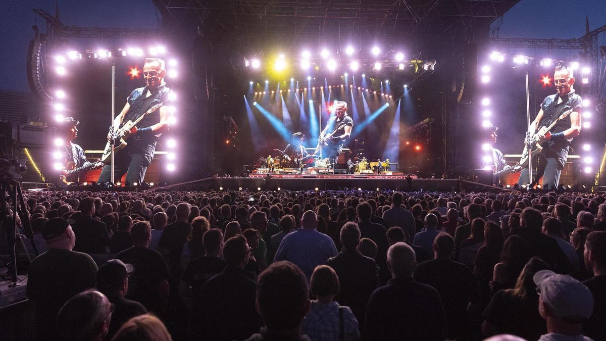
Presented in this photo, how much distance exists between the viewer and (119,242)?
15.7 feet

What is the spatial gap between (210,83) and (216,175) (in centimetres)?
510

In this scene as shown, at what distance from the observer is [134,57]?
21.4 m

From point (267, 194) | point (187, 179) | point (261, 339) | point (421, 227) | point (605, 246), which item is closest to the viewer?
point (261, 339)

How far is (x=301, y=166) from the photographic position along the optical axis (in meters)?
26.8

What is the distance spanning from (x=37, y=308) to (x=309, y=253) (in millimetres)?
2448

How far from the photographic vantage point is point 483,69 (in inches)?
834

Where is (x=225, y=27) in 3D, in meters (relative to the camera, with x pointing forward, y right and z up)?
(20.44, -4.19, 7.72)

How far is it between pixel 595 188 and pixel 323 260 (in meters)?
24.5

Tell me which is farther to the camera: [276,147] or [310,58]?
[276,147]

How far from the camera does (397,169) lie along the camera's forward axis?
30984 mm

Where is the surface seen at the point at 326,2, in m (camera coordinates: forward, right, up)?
(19.23, 1.19, 8.52)

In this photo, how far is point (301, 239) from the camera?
4.16 m

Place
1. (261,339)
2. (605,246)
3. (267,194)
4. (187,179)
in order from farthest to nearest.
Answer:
1. (187,179)
2. (267,194)
3. (605,246)
4. (261,339)

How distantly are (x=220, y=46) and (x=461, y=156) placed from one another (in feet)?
47.8

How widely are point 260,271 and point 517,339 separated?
3.41 metres

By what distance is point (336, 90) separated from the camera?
104ft

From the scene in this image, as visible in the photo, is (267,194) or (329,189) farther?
(329,189)

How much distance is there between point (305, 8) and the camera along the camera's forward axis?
20.2 meters

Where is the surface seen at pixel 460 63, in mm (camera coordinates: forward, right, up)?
(20719, 8616, 5836)

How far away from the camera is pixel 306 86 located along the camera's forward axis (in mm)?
30516

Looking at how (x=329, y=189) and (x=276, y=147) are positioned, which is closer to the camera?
(x=329, y=189)

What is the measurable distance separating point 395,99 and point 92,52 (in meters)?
21.6
